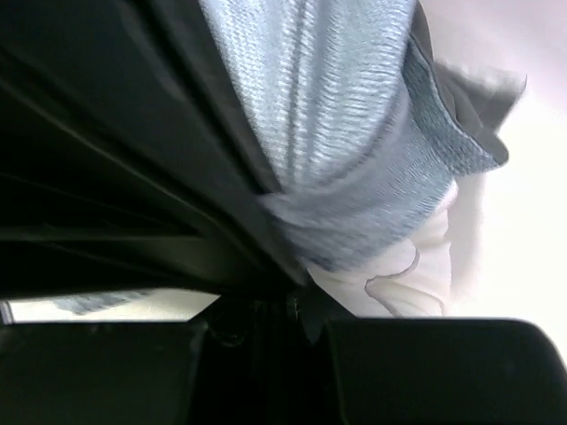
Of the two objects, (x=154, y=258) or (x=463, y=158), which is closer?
(x=154, y=258)

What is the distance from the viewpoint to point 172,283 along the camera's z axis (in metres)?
0.08

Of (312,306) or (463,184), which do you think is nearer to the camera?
(312,306)

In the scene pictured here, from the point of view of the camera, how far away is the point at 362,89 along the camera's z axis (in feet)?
0.38

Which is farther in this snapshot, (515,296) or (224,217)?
(515,296)

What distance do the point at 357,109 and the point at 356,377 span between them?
0.09 metres

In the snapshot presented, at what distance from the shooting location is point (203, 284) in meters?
0.09

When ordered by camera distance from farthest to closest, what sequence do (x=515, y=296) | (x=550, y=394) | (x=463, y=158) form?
(x=515, y=296) → (x=463, y=158) → (x=550, y=394)

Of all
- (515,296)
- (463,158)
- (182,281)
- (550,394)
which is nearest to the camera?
(550,394)

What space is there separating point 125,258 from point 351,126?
7.8cm

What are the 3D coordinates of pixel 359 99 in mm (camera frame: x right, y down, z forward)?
(24, -36, 117)

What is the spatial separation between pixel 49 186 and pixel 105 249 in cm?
1.9

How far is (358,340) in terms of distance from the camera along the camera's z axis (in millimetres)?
38

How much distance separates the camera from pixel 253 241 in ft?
0.25

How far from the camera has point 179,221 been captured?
68mm

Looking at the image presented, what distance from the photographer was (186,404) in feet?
0.14

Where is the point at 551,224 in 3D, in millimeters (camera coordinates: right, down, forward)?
(198, 9, 270)

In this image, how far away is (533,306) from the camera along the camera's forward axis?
257 mm

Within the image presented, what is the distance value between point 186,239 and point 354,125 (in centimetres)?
7.0

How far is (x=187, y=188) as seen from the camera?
61 mm

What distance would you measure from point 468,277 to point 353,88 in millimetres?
215

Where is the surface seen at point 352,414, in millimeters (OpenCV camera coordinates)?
(8, 22, 40)
